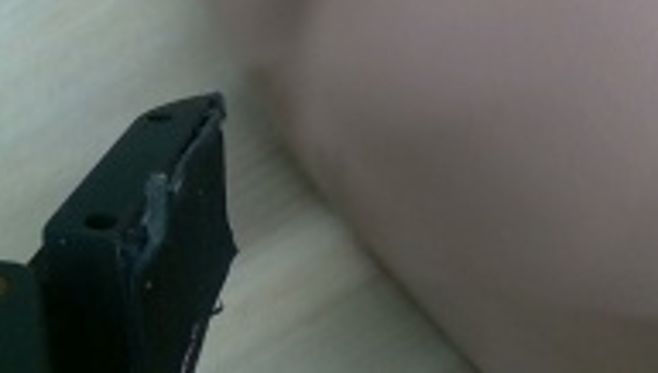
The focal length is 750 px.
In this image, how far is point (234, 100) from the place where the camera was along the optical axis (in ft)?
0.488

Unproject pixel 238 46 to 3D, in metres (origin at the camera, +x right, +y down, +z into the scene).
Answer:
(-0.018, -0.028, 0.146)

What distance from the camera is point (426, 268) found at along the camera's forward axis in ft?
0.433

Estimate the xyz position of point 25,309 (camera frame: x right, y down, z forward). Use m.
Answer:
(-0.028, 0.011, 0.071)

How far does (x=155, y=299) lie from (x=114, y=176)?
15 mm

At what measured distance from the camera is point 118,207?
0.259ft

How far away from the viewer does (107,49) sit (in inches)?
5.92

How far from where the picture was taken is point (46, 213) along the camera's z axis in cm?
14.9

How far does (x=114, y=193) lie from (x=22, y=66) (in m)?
0.084

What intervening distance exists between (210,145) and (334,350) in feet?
0.201

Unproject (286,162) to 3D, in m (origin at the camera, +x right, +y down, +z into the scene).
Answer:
(-0.008, -0.005, 0.147)

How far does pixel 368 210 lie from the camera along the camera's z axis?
0.135m

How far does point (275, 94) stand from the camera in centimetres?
14.1

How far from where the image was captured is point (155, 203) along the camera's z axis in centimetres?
8.2

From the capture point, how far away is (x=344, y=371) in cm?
14.3

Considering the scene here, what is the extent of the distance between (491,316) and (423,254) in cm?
1.5

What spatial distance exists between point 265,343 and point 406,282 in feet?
0.095
